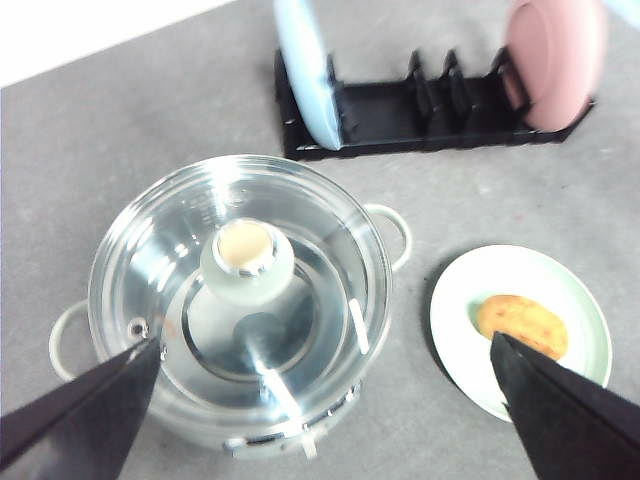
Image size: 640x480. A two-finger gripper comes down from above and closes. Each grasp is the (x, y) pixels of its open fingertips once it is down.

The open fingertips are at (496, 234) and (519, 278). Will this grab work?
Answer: Yes

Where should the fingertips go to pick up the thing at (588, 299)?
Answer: [[457, 251], [474, 272]]

